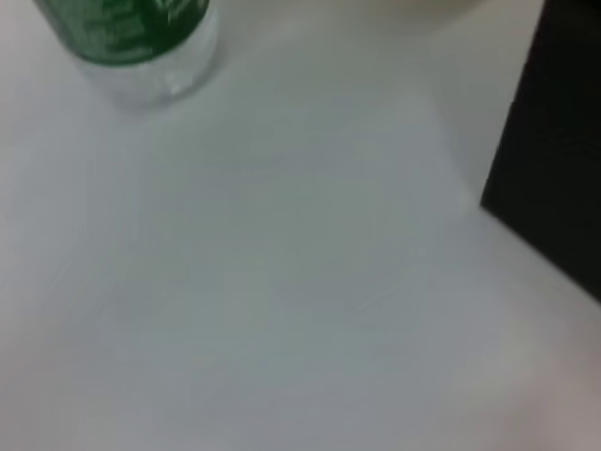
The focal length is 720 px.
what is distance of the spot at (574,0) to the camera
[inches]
The camera is 5.9 inches from the spot at (574,0).

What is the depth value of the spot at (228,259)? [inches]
Estimated at 9.8 inches.

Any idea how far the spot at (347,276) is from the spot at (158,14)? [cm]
I get 10.4 centimeters.

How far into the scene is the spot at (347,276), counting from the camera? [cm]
It's 24.1 centimeters away.

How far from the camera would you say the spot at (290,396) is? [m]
The depth is 0.227 meters.

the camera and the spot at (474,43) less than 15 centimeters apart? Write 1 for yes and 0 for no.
0

